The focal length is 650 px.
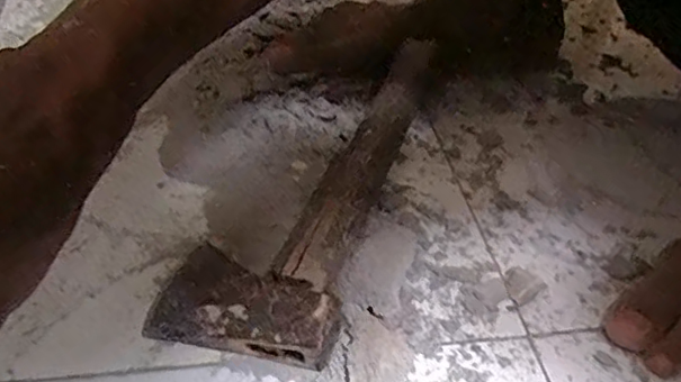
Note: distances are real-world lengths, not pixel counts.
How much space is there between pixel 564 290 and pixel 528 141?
0.143 m

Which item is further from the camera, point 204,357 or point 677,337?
point 677,337

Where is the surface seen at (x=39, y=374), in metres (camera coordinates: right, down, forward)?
(-0.151, 0.093, 0.317)

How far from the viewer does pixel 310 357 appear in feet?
1.046

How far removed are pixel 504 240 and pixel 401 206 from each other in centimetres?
6.8

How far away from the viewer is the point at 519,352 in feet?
1.151

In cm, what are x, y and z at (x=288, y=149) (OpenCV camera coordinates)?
(-3.6, -2.8, 45.5)

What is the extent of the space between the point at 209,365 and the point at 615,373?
211mm

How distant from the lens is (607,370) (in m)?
0.346

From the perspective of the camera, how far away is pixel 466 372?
33.7 centimetres

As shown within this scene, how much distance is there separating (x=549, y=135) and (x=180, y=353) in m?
0.321

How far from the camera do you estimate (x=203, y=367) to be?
0.322 meters

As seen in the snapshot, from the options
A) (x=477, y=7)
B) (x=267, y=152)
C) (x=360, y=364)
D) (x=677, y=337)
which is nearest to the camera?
(x=360, y=364)

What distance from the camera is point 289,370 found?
0.326 meters

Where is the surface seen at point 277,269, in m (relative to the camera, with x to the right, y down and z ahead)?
(-0.035, 0.043, 0.353)

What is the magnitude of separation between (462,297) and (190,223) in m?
0.169

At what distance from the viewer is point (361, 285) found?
36.5 centimetres

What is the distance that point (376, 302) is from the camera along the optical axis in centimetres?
35.4

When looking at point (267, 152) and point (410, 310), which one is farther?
point (267, 152)

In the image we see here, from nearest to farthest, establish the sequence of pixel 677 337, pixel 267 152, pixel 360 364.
pixel 360 364
pixel 677 337
pixel 267 152

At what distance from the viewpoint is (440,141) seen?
1.579 feet

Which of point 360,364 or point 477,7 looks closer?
point 360,364

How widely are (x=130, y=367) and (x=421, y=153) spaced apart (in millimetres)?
248
